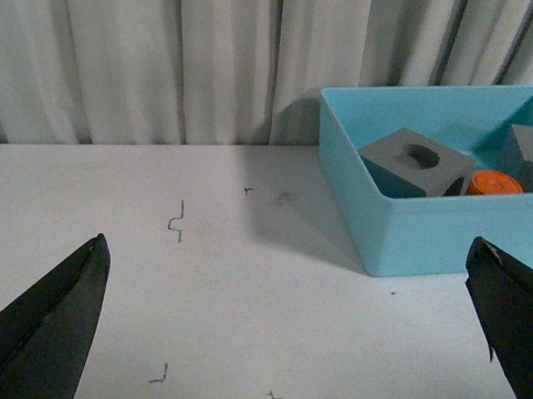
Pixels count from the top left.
distance, fingertips to the square-recessed gray cube at 409,165 (cm): 40.0
the blue box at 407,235 lateral offset from the jaws (cm): right 14.4
the blue box forward offset from the gripper tips along the approach axis (cm): 22.8
